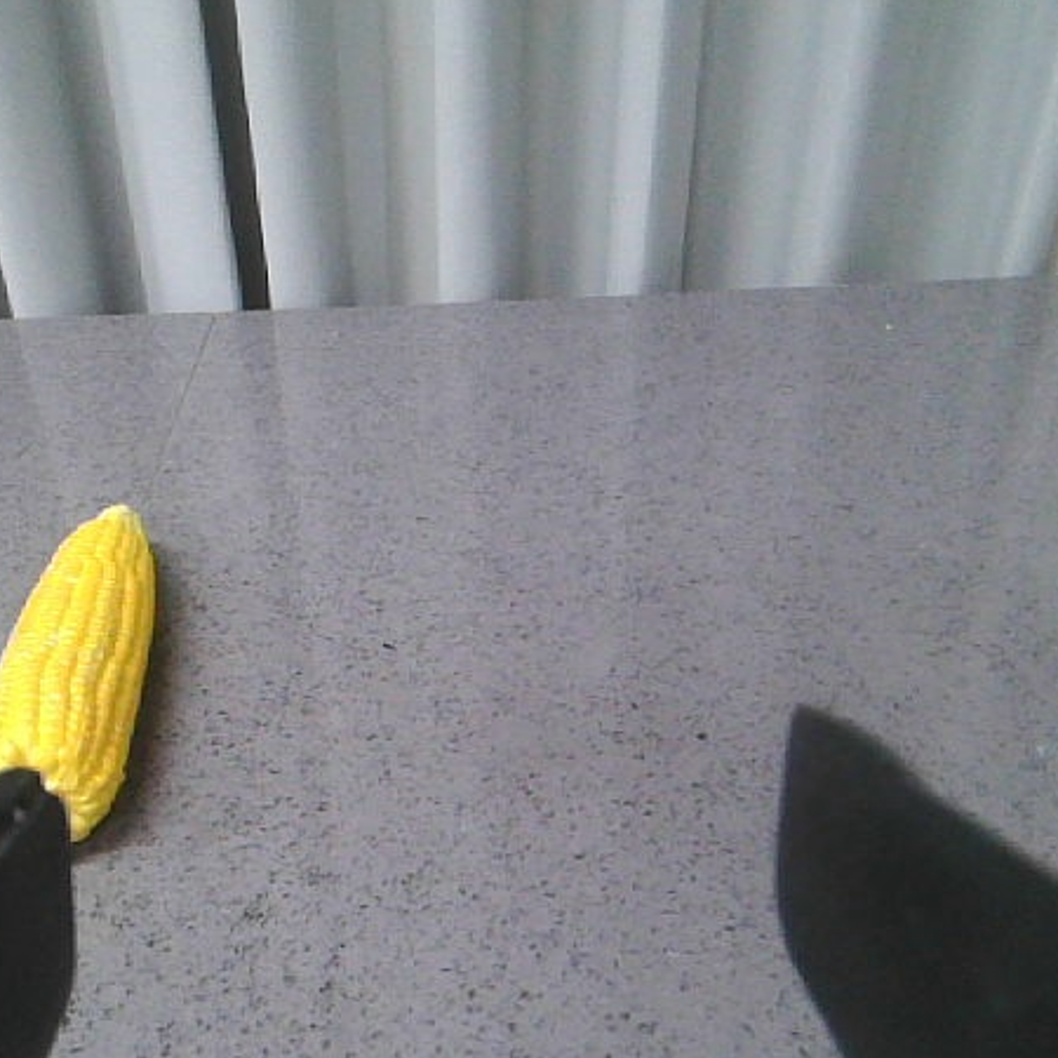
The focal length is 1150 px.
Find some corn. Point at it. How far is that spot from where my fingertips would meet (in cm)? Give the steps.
Where the fingertips would meet: pixel (438, 842), depth ≈ 11.7 cm
Corn: pixel (57, 711), depth ≈ 37.0 cm
Forward = object depth - fingertip depth = 37.0 - 11.7 = 25.3 cm
Right of the fingertips ≈ -11.5 cm
Down from the fingertips ≈ 2.7 cm
Straight-line distance = √(forward² + right² + down²) = √(25.3² + (-11.5)² + 2.7²) = 27.9 cm
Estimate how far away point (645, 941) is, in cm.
34.5
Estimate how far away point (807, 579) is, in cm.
49.3
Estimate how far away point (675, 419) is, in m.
0.62
